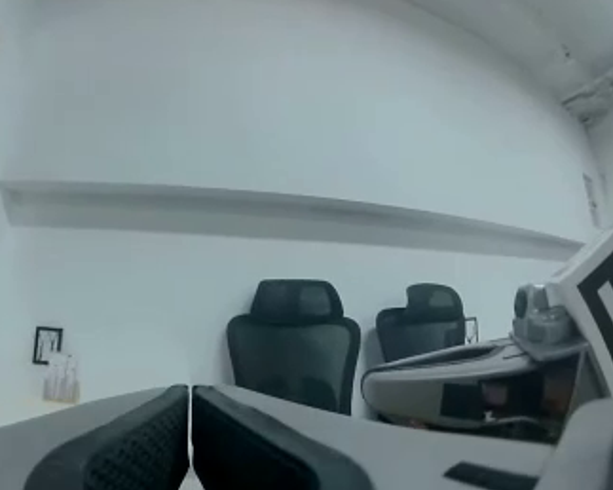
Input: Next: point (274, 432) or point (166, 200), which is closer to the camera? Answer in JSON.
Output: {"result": "point (274, 432)"}
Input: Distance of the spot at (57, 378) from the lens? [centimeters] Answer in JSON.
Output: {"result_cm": 53.3}
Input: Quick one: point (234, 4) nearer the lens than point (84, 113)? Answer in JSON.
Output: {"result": false}
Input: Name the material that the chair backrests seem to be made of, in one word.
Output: Mesh
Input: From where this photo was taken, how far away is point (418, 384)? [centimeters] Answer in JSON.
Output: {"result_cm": 17.2}
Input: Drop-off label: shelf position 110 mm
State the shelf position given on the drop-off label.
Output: 110 mm
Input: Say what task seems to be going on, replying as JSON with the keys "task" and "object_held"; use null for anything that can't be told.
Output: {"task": null, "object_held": null}
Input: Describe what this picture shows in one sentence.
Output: Closed dark gripper fingers are in the foreground, with two black office chairs against a plain white wall and a grey device with a black-and-white marker panel on the right.
